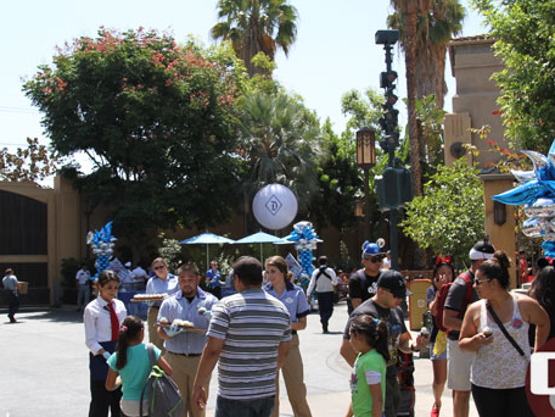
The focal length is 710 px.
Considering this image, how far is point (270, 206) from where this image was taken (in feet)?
90.2

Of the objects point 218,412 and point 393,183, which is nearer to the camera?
point 218,412

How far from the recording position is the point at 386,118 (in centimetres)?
1154

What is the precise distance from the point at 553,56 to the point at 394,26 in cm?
2220

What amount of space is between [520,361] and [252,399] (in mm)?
1900

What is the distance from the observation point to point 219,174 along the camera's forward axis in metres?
30.0

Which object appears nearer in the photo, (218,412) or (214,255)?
(218,412)

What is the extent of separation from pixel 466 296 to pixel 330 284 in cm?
1036

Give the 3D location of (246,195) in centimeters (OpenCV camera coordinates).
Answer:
(-142, -58, 3246)

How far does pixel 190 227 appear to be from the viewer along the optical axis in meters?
32.1

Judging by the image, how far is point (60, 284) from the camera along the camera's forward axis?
3024 cm

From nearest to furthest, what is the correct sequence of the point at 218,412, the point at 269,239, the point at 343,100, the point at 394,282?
1. the point at 218,412
2. the point at 394,282
3. the point at 269,239
4. the point at 343,100

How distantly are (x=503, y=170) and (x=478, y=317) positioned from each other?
29.0ft

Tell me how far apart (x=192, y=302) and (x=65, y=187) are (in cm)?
2566

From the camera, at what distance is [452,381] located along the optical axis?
265 inches

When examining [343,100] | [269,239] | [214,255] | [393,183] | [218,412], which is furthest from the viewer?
[343,100]

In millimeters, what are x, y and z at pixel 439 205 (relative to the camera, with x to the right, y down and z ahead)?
(4453, -83, 19508)

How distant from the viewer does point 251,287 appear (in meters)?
4.91

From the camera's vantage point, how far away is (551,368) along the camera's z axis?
222 inches

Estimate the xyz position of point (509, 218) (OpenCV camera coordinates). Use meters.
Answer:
(3.87, 0.17, 11.90)

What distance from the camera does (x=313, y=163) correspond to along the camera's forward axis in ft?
109

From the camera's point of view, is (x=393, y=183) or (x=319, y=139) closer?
(x=393, y=183)

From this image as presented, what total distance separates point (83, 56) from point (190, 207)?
24.2ft
